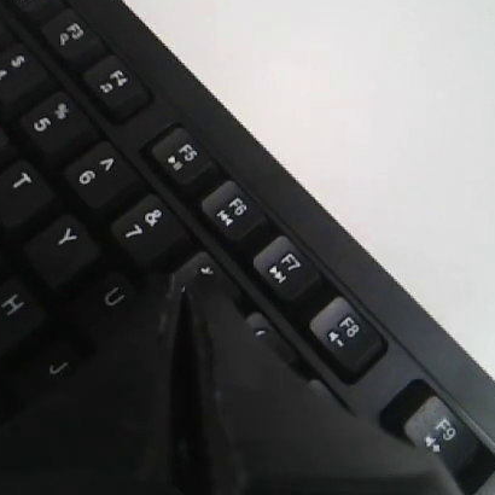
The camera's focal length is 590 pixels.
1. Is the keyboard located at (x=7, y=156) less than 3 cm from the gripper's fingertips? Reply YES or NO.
NO.
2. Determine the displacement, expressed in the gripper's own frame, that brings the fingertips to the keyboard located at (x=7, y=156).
Left by 4.4 cm; up by 2.6 cm; forward by 4.5 cm.
